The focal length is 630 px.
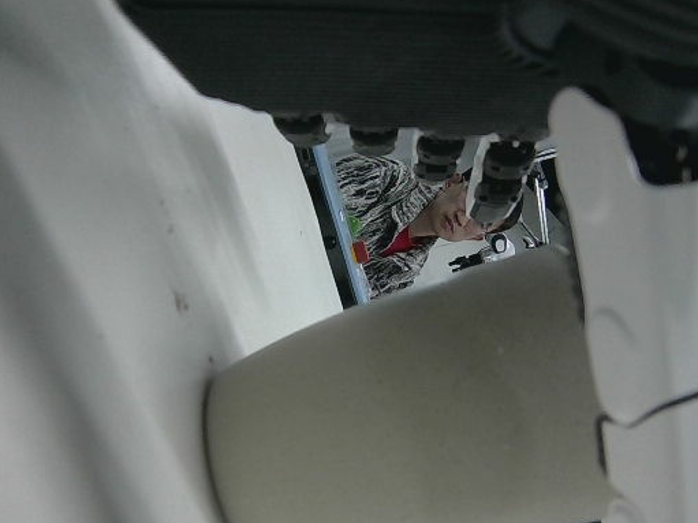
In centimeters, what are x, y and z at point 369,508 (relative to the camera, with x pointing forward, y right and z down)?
(15.5, 0.5, 6.2)

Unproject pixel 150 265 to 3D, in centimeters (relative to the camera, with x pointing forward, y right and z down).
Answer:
(16.5, -5.1, 0.1)

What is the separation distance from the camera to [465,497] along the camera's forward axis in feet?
0.492

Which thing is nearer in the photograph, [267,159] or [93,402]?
[93,402]

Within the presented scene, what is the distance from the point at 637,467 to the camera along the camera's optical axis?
8.7cm

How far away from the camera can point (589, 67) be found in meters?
0.073

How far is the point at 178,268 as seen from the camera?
0.606 ft

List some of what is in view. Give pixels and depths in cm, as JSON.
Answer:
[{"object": "cup", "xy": [402, 423], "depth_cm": 15.2}]

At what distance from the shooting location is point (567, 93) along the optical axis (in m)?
0.077

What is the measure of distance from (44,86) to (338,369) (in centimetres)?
9.2

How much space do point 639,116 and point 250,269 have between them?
0.734ft

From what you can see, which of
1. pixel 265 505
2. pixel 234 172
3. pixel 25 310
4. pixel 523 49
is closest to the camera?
pixel 523 49

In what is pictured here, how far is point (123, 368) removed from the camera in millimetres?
134

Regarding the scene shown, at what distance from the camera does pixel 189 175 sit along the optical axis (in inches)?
8.76

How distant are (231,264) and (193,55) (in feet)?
0.547

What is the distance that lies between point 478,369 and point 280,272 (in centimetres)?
21.5

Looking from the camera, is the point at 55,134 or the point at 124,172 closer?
the point at 55,134

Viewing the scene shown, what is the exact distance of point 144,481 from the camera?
129 millimetres
